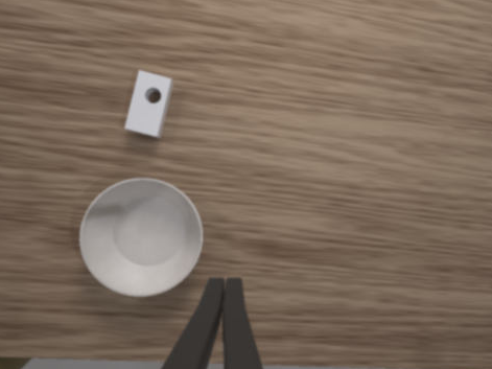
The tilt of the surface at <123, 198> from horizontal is 43 degrees.
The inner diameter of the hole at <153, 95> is 1.8 cm.
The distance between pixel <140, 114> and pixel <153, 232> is 13.7 cm.
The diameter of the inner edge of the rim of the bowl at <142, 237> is 12.3 cm.
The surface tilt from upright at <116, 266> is 45 degrees.
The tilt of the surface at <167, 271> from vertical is 45 degrees.
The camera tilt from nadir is 7 degrees.
